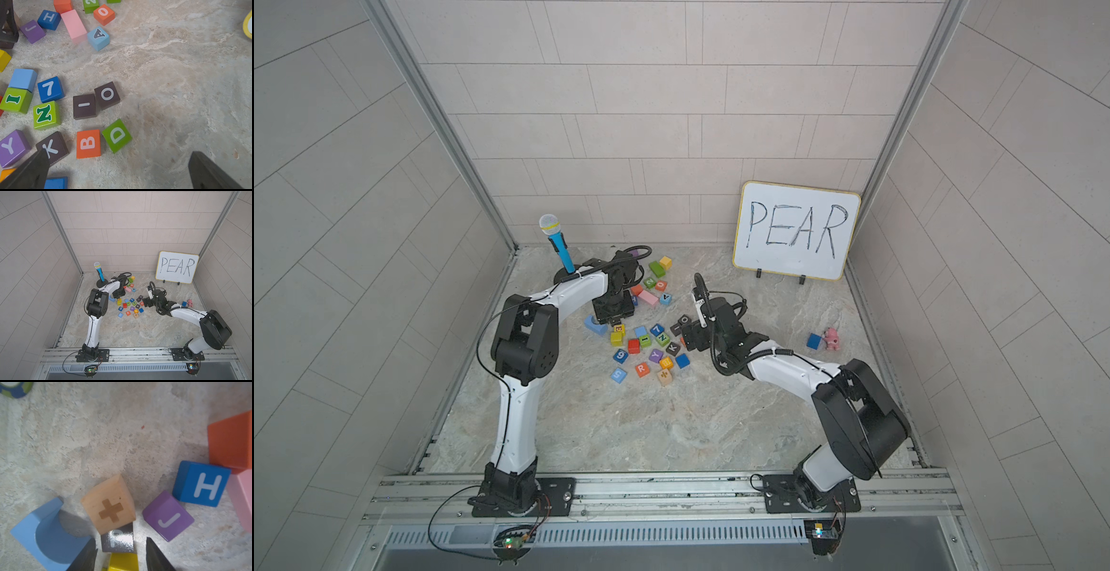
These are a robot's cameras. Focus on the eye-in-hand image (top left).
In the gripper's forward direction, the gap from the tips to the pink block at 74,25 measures 8.5 inches.
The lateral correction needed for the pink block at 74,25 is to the left.
